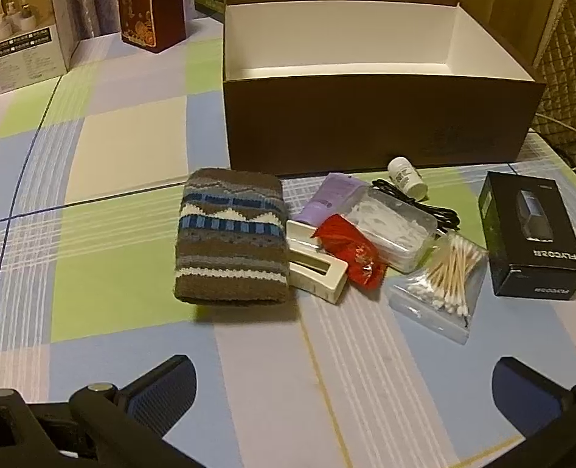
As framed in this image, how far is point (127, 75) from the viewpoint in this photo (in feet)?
2.083

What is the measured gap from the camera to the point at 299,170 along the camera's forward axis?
474 millimetres

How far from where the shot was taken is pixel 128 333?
0.355 metres

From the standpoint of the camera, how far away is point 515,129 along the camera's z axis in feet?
1.500

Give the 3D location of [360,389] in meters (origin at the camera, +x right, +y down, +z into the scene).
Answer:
(0.052, 0.115, 0.319)

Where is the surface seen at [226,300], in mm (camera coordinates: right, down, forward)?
(-47, 50, 340)

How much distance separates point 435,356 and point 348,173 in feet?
0.747

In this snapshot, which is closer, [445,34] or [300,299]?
[300,299]

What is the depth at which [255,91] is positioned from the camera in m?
0.396

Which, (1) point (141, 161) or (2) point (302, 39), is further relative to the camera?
(2) point (302, 39)

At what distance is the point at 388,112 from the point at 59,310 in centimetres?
36.2

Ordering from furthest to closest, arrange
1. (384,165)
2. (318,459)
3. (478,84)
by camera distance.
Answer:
1. (384,165)
2. (478,84)
3. (318,459)

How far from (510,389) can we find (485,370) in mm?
239

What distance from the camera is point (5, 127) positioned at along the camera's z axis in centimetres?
56.1

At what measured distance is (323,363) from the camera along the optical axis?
335mm

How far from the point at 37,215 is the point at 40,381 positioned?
0.663ft

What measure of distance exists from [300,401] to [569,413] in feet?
0.858

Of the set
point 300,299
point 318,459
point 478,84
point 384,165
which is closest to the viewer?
point 318,459

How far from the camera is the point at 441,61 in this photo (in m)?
0.644

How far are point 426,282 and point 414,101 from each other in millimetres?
182

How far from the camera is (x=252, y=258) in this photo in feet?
1.134

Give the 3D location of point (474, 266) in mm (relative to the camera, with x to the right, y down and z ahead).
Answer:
(164, 29, 377)

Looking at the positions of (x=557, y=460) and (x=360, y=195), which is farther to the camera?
(x=360, y=195)
